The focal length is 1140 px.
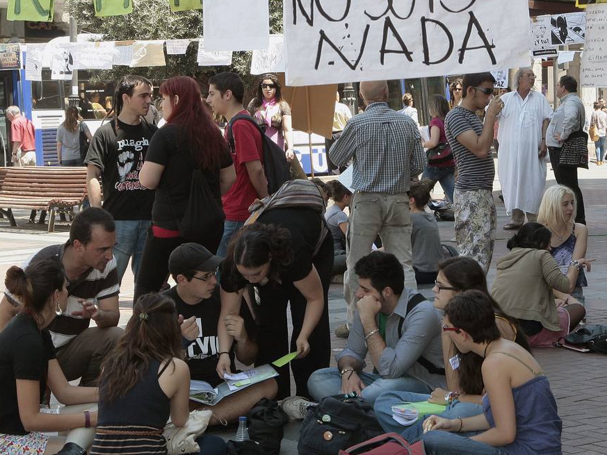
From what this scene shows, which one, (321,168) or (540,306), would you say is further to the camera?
(321,168)

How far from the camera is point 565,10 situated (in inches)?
1612

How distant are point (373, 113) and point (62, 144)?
441 inches

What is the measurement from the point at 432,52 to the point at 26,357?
7.43 ft

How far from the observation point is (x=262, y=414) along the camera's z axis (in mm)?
5643

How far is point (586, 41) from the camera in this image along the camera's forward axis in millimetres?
5484

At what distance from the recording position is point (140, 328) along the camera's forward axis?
4779mm

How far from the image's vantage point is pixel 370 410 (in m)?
5.39

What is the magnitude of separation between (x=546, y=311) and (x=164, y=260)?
265 centimetres

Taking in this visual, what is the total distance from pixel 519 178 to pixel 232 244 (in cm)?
502

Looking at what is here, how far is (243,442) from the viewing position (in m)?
5.17

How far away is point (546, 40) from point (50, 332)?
7601mm

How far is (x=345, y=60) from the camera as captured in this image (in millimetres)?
5102

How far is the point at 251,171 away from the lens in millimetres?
7565

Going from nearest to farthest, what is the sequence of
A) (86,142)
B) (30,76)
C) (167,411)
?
(167,411)
(86,142)
(30,76)

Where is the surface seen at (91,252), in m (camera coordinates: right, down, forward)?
(-1.08, 0.13, 5.85)

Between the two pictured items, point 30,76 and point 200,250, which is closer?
point 200,250

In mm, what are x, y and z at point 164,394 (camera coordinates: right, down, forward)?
(-572, 687, 4716)

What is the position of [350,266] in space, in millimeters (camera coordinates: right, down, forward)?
(333, 274, 8017)

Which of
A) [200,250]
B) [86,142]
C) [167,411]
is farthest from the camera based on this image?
[86,142]

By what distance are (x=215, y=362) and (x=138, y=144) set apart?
2.21m

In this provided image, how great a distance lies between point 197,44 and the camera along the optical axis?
29521mm

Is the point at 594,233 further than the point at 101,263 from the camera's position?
Yes
